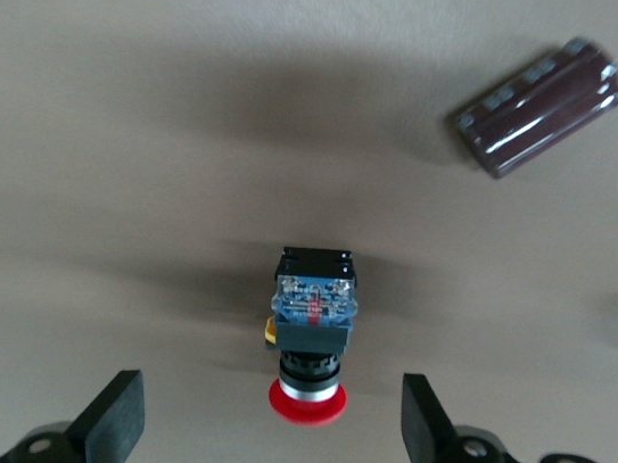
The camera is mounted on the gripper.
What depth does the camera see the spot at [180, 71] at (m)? roughly 0.180 m
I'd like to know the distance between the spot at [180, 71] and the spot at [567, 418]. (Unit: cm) roughly 26.6 cm
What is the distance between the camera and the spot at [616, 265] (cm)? roughly 20.6 cm
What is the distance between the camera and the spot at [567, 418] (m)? roughly 0.243 m
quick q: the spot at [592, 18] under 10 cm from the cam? no
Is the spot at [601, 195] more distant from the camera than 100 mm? yes
